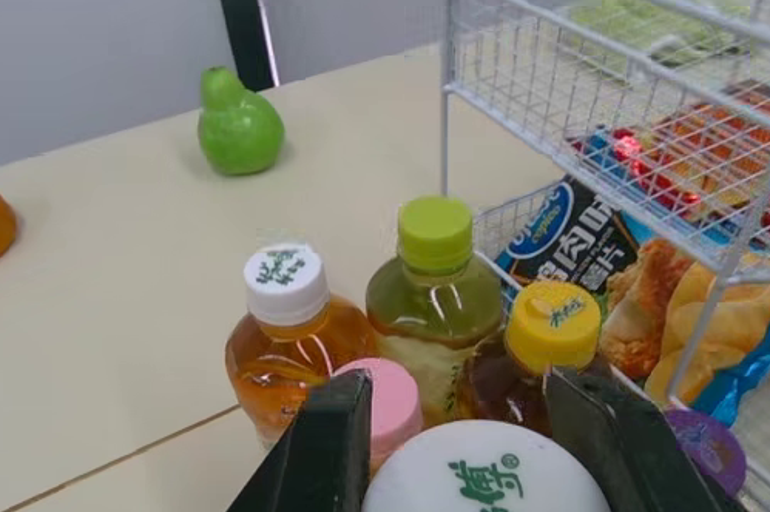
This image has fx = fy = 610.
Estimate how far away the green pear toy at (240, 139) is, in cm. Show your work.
Actual size ≈ 7.5 cm
Edges: (238, 175), (244, 86)
Apparent size = √((244 − 238)² + (175 − 86)²) = 89 px
Depth = focal length × actual size / apparent size = 610 × 7.5 / 89 = 51.4 cm
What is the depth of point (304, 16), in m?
0.78
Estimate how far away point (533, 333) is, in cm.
19.7
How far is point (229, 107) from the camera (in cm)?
51.1
